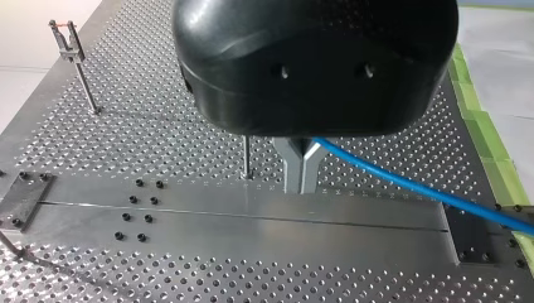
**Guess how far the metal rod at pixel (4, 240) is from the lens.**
46.1 centimetres.

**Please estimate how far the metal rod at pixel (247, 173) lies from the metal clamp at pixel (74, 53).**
31.7 centimetres.

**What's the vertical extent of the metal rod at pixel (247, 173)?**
5.8 centimetres.

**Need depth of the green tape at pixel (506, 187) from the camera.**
59.4 centimetres.

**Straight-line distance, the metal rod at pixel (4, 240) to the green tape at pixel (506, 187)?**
70.1 centimetres.

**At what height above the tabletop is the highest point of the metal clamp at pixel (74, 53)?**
14.8 centimetres.

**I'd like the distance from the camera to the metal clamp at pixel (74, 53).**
58.1 centimetres.

